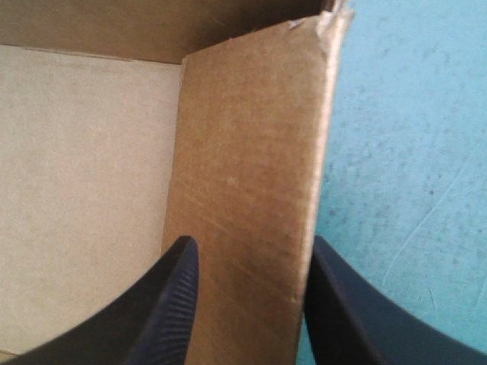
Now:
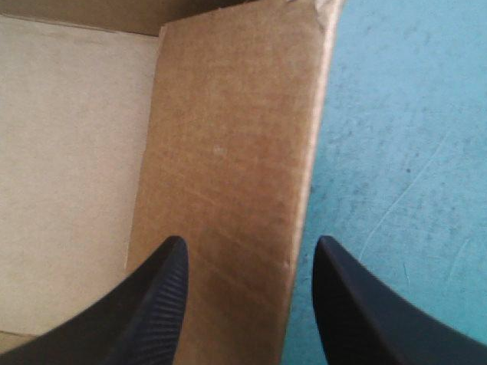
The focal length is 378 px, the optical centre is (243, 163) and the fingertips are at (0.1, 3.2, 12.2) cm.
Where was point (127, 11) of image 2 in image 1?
[143, 41]
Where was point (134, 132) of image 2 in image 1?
[151, 158]
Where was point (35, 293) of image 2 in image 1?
[56, 318]
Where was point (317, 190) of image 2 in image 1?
[338, 213]
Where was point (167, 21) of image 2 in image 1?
[187, 52]
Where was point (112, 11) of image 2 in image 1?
[128, 40]
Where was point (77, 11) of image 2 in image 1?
[93, 42]
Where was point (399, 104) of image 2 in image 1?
[420, 126]
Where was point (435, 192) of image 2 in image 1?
[460, 214]
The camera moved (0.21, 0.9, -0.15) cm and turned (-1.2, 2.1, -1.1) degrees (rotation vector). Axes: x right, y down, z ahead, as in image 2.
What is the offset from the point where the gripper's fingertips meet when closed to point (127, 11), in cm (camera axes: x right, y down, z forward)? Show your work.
In image 1: (143, 41)
Lens distortion: small
With the camera's turn undone = (143, 41) rotated by (1.2, -2.1, 1.1) degrees = (130, 29)
Parallax in y = 29 - 11 = 18 px
Pixels from centre = 29 - 163 = -134 px
Depth = (focal length * move down - pixels from centre * move ahead) / parallax = (378 * 0.9 - (-134) * (-0.15)) / 18 = (340.2 - 20.1) / 18 = 320.1 / 18 = 17.8 cm
Right of the camera = (x - centre x) * depth / focal length = (127 - 243) * 17.8 / 378 = -5.5 cm
Down from the camera = (y - centre y) * depth / focal length = (11 - 163) * 17.8 / 378 = -7.2 cm
Offset = (right, down, depth) - fingertips = (-5.5, -7.2, 17.8) - (0.1, 3.2, 12.2) = (-5.6, -10.4, 5.6) cm
If I closed now, would that point be between the fingertips? no
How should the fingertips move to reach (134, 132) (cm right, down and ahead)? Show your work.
In image 1: (151, 158)
Lens distortion: small
With the camera's turn undone = (151, 158) rotated by (1.2, -2.1, 1.1) degrees = (136, 148)
Parallax in y = 148 - 132 = 16 px
Pixels from centre = 148 - 163 = -15 px
Depth = (focal length * move down - pixels from centre * move ahead) / parallax = (378 * 0.9 - (-15) * (-0.15)) / 16 = (340.2 - 2.25) / 16 = 337.95 / 16 = 21.1 cm
Right of the camera = (x - centre x) * depth / focal length = (134 - 243) * 21.1 / 378 = -6.1 cm
Down from the camera = (y - centre y) * depth / focal length = (132 - 163) * 21.1 / 378 = -1.7 cm
Offset = (right, down, depth) - fingertips = (-6.1, -1.7, 21.1) - (0.1, 3.2, 12.2) = (-6.2, -4.9, 8.9) cm
If I closed now, would that point be between the fingertips? no
